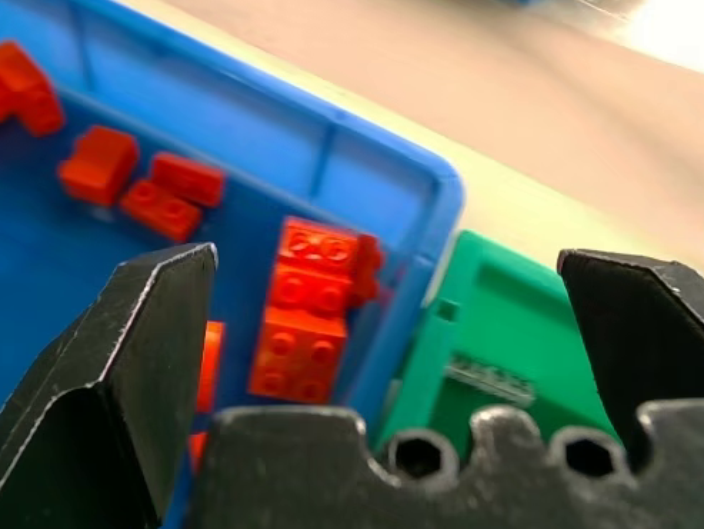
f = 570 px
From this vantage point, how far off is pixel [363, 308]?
8.7 in

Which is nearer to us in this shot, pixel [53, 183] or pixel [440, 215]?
Pixel [440, 215]

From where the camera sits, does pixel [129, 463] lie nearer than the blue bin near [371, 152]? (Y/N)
Y

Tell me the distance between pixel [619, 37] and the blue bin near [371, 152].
9.0 in

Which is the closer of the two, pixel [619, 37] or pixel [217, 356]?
Pixel [217, 356]

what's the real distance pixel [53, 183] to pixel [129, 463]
8.4 in

